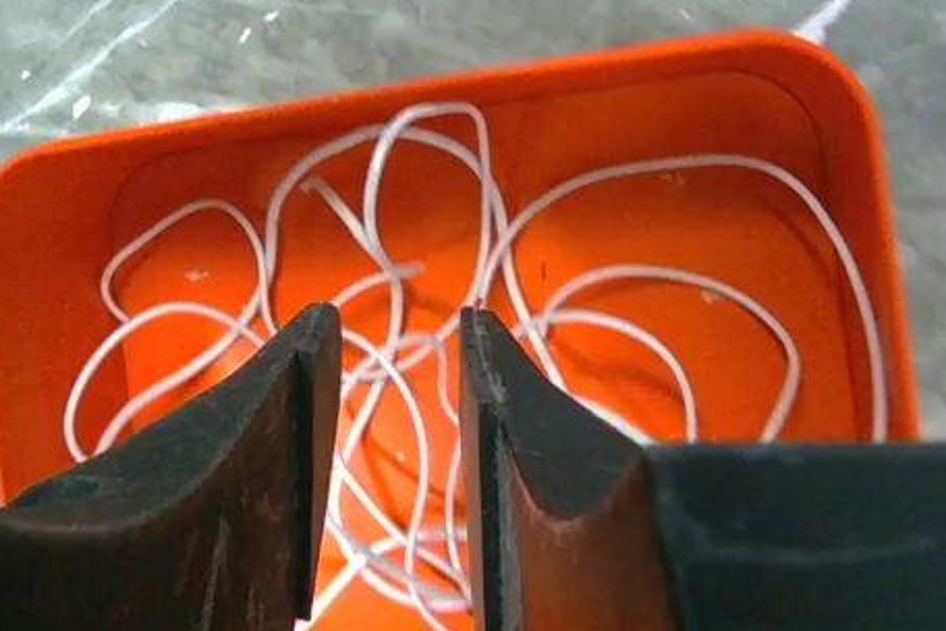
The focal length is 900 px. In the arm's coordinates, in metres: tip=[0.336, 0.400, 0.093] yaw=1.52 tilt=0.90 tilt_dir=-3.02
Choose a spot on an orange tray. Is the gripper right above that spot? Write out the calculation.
Orange tray: pixel (749, 94)
Going straight down, the gripper lands at: (479, 293)
Offset right in the picture ≈ 0.065 m
Offset up in the picture ≈ 0.047 m
Picture right, in the arm's axes = (cos(yaw), sin(yaw)) = (cos(1.52), sin(1.52)) = (0.051, 0.999)
Picture up, in the arm's axes = (-sin(yaw), cos(yaw)) = (-0.999, 0.051)
Move = offset right × picture right + offset up × picture up = 0.065 × (0.051, 0.999) + 0.047 × (-0.999, 0.051) = (-0.044, 0.067) m
New position = tip + move = (0.336, 0.400) + (-0.044, 0.067) = (0.292, 0.467) m
Length of the move = √((-0.044)² + 0.067²) = 0.080 m
Lined up (within 0.02 m)? 0.080 ≥ 0.02, so no
